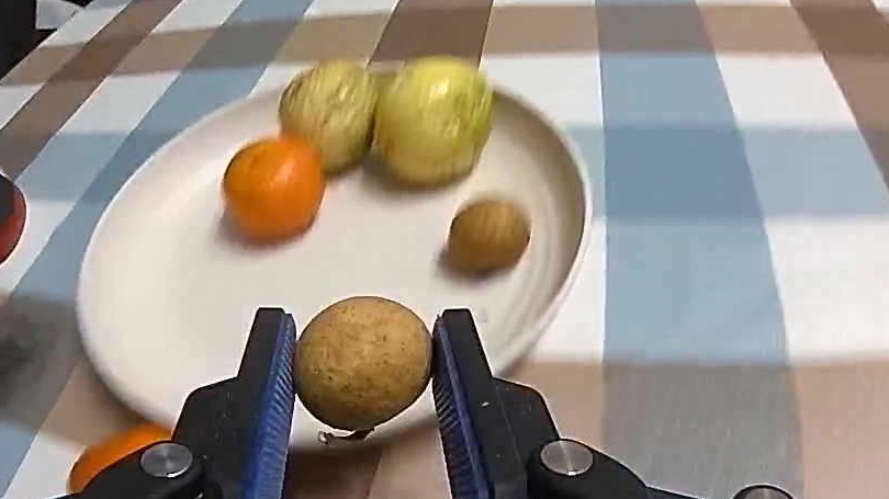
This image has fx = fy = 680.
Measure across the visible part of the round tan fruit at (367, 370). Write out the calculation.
Real size ~ 2.4 cm
Endpoints: (330, 304), (395, 418)
Apparent size = sqrt((395 - 330)**2 + (418 - 304)**2) = 131 px
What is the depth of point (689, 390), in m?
0.19
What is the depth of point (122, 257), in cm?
27.0
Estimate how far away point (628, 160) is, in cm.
27.9
